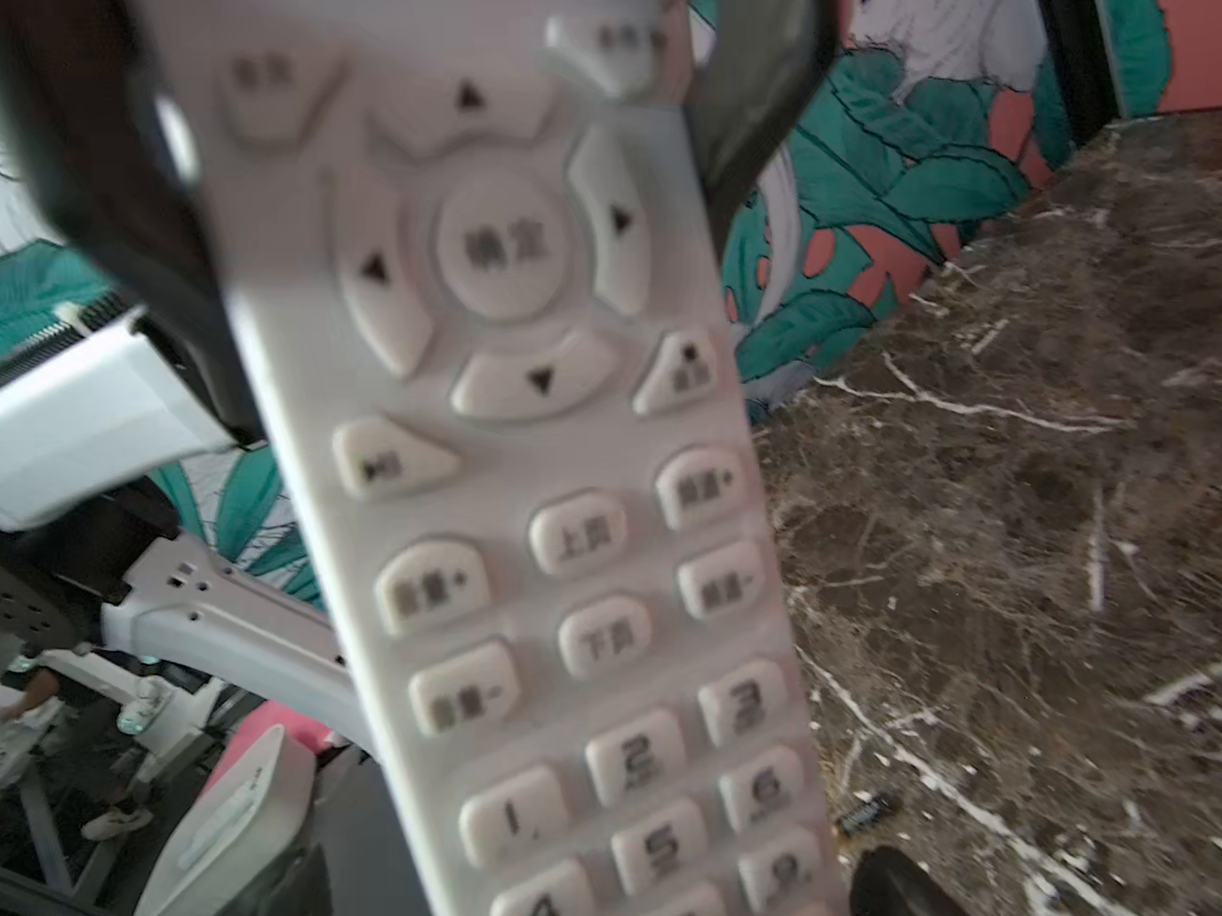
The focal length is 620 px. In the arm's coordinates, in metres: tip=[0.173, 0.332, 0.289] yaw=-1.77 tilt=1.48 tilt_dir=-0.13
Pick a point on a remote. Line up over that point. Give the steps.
Remote: pixel (441, 167)
Where the gripper would land: below the image
Error right in the image: about 0.044 m
Error up in the image: about 0.011 m
Image right, in the arm's axes = (cos(yaw), sin(yaw)) = (cos(-1.77), sin(-1.77)) = (-0.198, -0.980)
Image up, in the arm's axes = (-sin(yaw), cos(yaw)) = (0.980, -0.198)
Move = error right * image right + error up * image up = 0.044 * (-0.198, -0.980) + 0.011 * (0.980, -0.198) = (0.002, -0.045) m
Target = tip + move = (0.173, 0.332) + (0.002, -0.045) = (0.175, 0.287) m
Distance to move = sqrt(0.002^2 + (-0.045)^2) = 0.045 m
Lined up before moving (within 0.02 m)? 0.045 >= 0.02, so no
